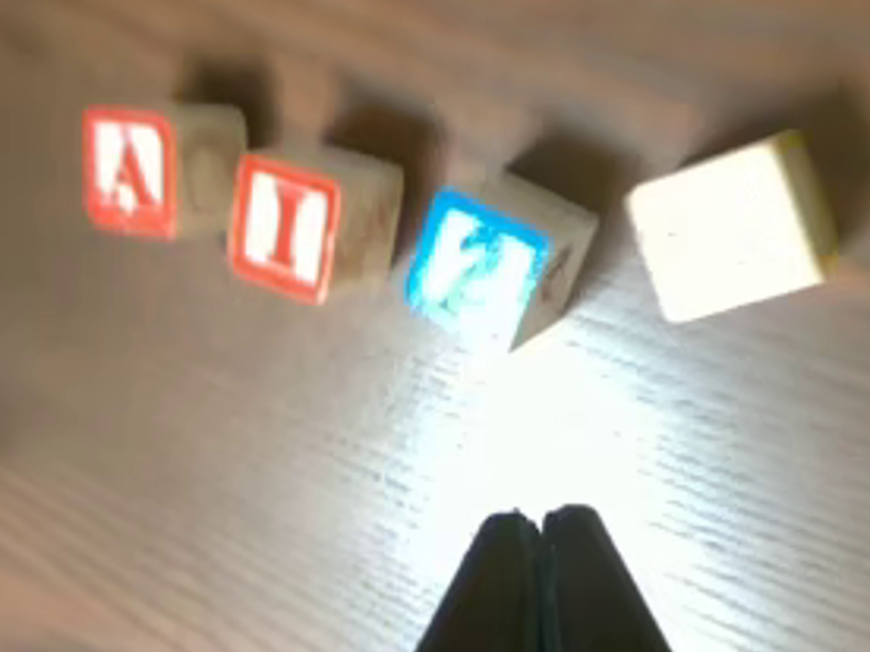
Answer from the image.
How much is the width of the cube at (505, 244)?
approx. 37mm
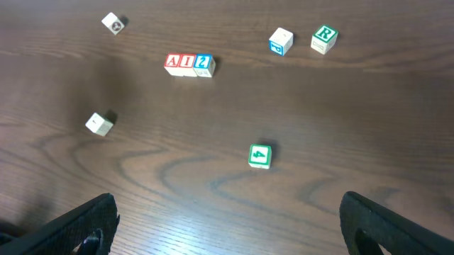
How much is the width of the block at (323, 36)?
approx. 39mm
